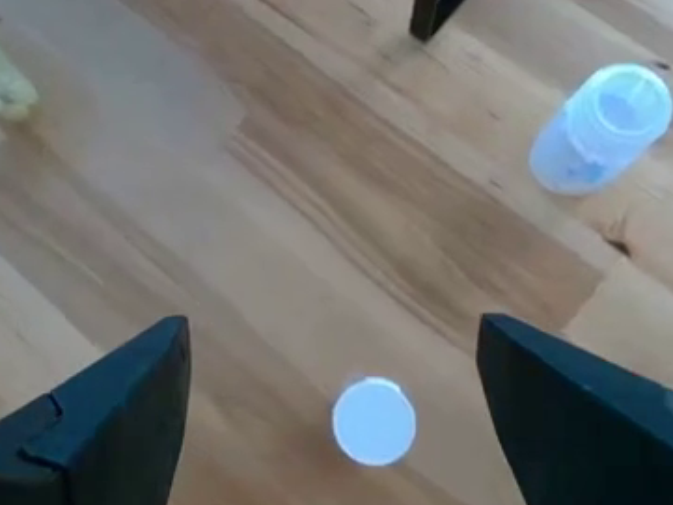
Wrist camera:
The white cap near (371, 412) left or right of gripper? Answer: Right
Which vertical image direction gets the gripper lined up with the white cap near (371, 412)? Answer: Down
do the fingertips overshoot the white cap near (371, 412) when the gripper goes 3 cm forward? Answer: No
